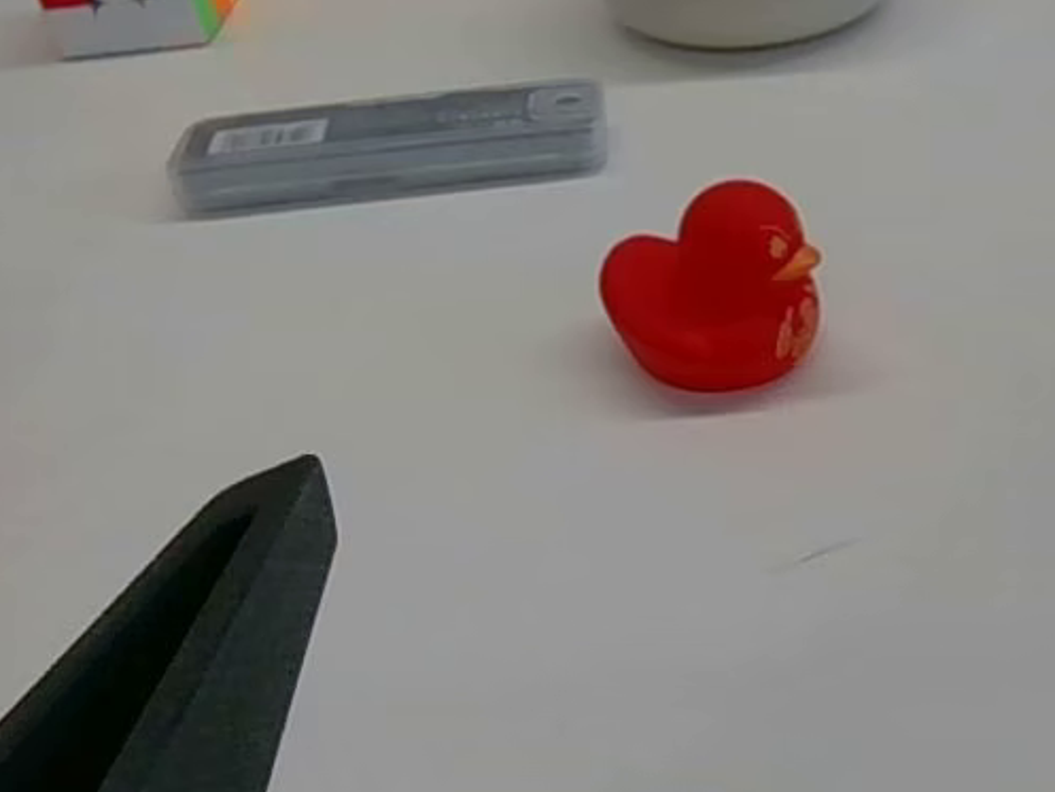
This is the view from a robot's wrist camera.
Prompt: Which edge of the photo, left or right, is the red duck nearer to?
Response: Right.

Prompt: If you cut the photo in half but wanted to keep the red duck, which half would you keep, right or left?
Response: Right.

